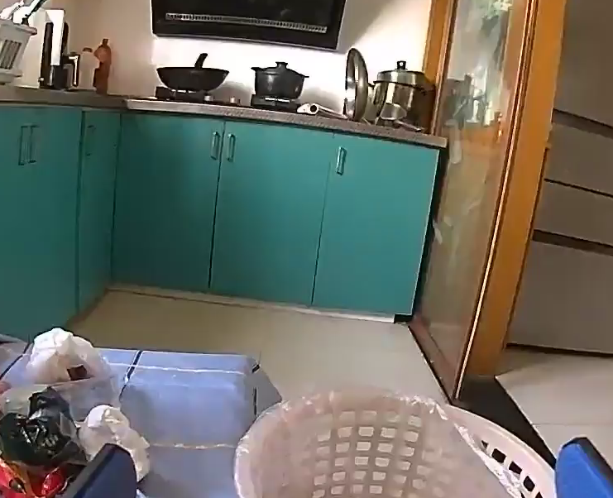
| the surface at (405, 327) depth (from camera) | 2.09m |
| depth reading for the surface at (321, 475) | 0.48m |
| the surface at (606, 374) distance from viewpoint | 1.85m |
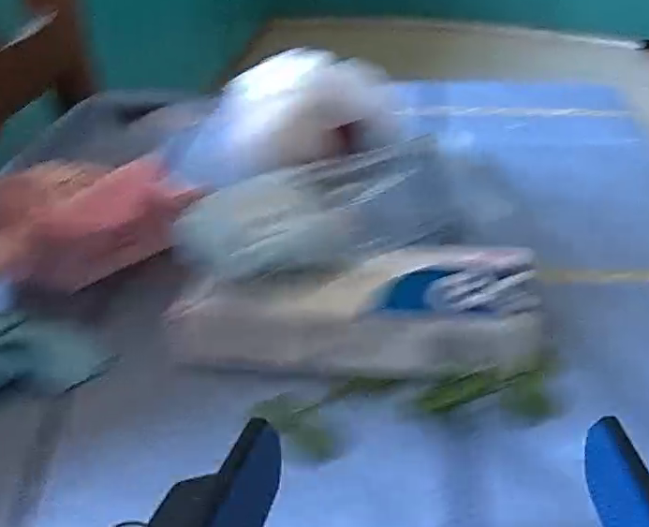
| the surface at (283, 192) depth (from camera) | 0.24m |
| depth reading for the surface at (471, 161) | 0.32m |
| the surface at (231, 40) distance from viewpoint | 1.45m |
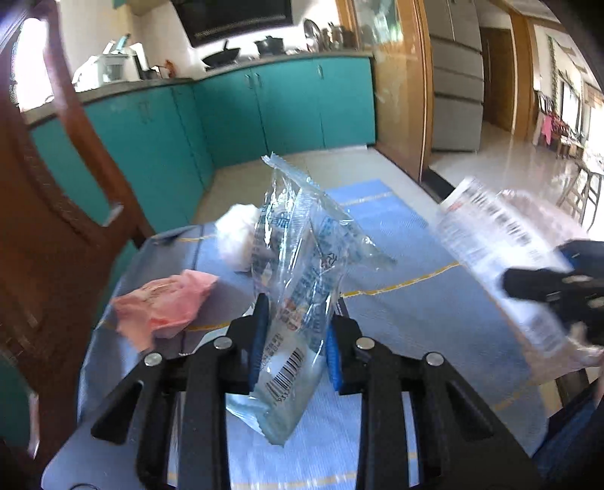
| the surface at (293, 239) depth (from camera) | 0.12m |
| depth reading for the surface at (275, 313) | 0.11m |
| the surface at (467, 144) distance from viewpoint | 1.49m |
